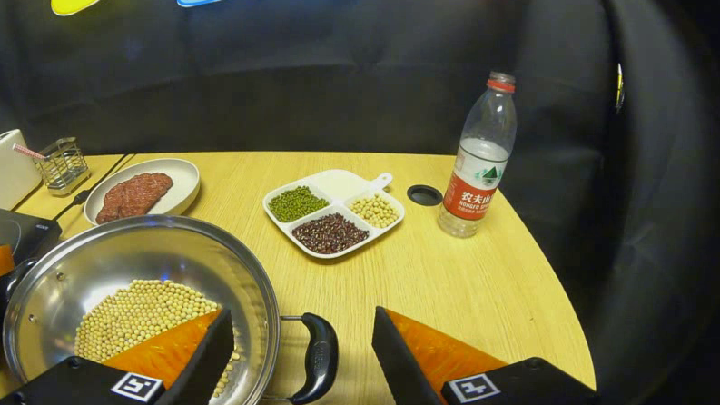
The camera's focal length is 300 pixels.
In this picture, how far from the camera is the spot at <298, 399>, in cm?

13.1 cm

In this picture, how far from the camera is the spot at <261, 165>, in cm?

51.3 cm

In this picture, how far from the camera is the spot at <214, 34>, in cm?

41.4 cm

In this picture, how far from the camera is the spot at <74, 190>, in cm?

37.2 cm

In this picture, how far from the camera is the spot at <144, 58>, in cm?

41.7 cm

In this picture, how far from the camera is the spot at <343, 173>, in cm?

46.4 cm

